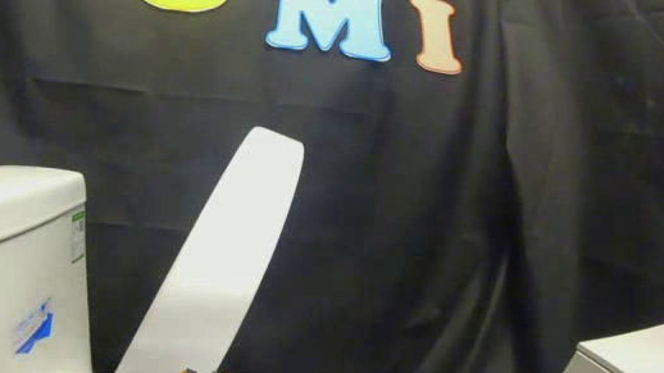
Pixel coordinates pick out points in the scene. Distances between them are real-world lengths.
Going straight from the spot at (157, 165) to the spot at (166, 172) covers 1.2 in.
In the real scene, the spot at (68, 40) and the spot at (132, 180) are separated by 18.7 in, point to point.
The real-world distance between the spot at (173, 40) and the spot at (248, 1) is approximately 10.3 in.
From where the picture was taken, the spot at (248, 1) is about 43.0 in away.
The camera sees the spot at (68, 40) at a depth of 34.8 in.
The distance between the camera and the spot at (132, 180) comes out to 37.8 in.
